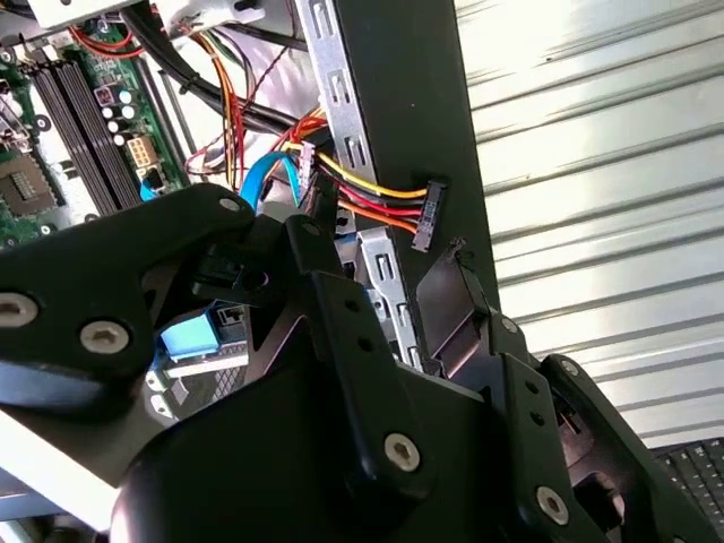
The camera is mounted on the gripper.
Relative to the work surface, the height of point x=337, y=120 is 166 millimetres.
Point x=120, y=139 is 23 millimetres above the work surface.
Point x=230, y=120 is 72 millimetres above the work surface.
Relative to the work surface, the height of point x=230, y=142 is 74 millimetres.
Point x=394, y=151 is 171 millimetres above the work surface.
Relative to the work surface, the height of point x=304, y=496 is 294 millimetres.
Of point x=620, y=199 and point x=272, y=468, point x=272, y=468 is higher.
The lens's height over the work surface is 335 millimetres.
